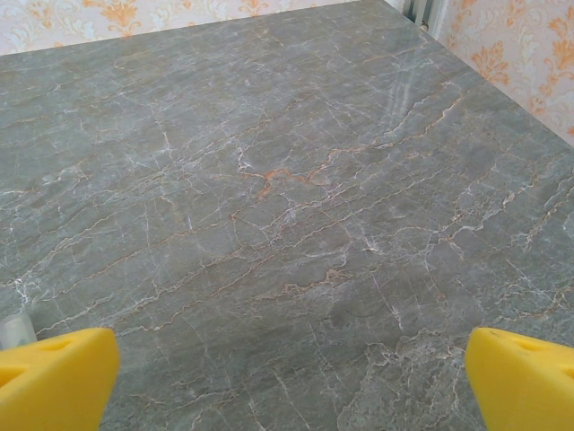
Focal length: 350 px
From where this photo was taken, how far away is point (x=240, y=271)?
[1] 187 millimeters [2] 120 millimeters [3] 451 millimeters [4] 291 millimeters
1

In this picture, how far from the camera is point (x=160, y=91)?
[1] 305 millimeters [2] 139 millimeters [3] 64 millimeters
1

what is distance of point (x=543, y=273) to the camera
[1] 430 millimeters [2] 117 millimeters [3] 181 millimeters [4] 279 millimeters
3

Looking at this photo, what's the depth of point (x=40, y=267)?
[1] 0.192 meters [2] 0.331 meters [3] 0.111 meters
1

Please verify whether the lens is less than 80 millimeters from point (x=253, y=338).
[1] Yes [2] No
2

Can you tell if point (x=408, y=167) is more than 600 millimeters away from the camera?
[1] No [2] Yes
1

